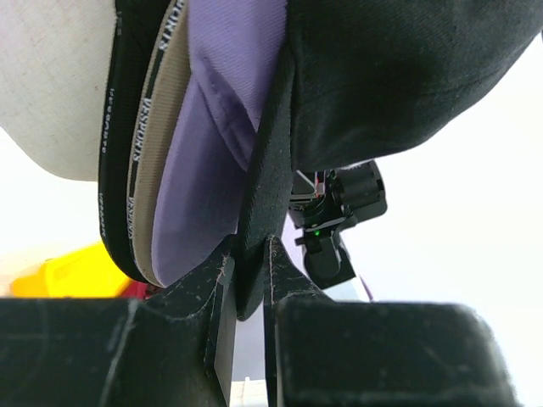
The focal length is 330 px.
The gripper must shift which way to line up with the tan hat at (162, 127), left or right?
Left.

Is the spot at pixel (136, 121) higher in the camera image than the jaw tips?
Yes.

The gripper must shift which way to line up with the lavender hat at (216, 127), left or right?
Left.

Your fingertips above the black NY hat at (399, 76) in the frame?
No.

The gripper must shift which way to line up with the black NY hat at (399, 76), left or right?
Right.

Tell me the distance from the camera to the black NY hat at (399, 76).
About 0.102 meters.

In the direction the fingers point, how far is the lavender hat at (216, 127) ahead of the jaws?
About 0.011 meters.

